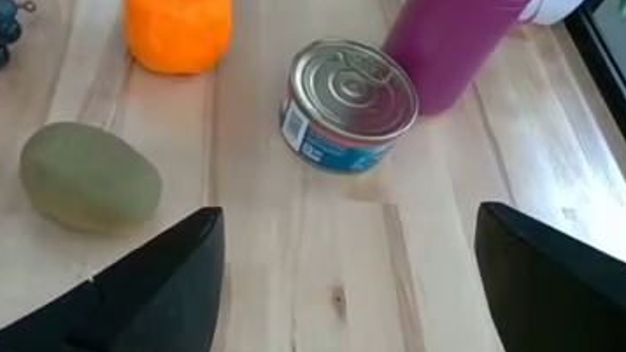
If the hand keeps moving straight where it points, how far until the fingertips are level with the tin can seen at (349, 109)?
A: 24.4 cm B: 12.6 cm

A

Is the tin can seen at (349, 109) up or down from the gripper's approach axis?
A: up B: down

B

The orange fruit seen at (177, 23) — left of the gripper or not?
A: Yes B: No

A

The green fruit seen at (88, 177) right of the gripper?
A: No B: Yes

A

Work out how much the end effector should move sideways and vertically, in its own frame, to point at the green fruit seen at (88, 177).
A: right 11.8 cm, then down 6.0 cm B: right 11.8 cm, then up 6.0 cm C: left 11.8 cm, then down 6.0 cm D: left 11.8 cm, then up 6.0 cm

C

